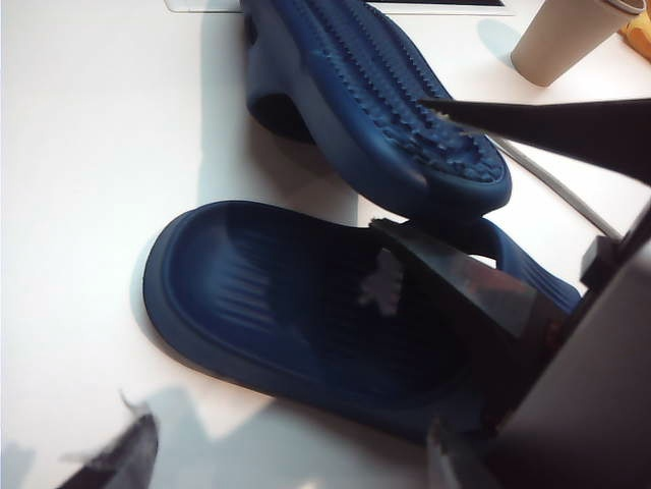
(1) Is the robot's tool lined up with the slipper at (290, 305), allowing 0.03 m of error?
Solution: no
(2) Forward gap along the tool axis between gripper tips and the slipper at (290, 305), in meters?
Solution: 0.121
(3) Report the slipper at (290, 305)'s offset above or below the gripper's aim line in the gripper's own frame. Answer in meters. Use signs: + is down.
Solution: 0.057
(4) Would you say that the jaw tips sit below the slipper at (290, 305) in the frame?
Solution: yes
